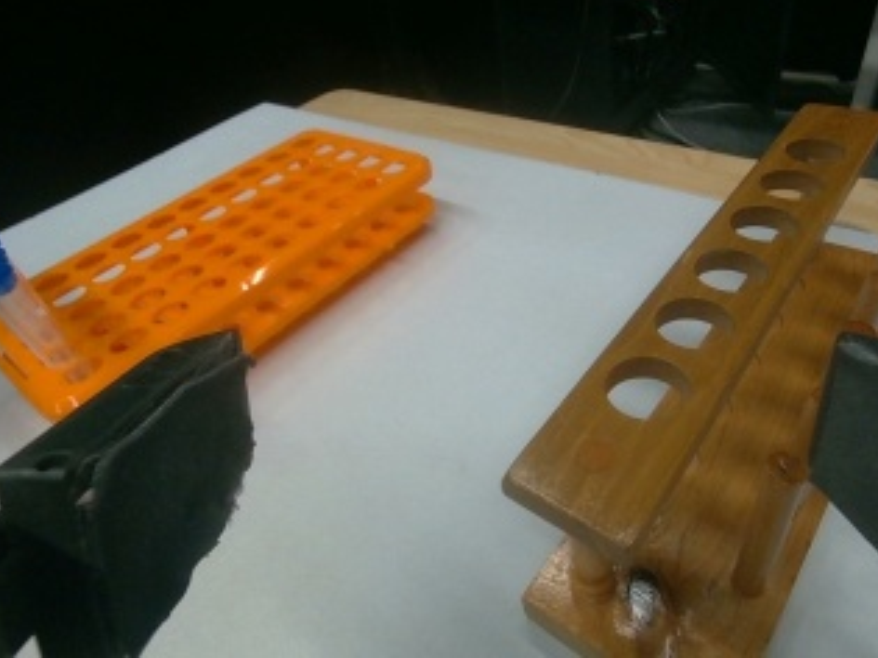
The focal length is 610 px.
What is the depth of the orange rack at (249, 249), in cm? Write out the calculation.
Physical size ≈ 23.8 cm
Edge pixels: (15, 384), (425, 162)
Apparent size = √((425 − 15)² + (384 − 162)²) = 466 px
Distance from the camera = focal length × physical size ÷ apparent size = 610 × 23.8 ÷ 466 = 31.2 cm
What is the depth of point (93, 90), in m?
1.038
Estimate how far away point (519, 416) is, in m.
0.273
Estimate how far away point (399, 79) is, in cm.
159.6
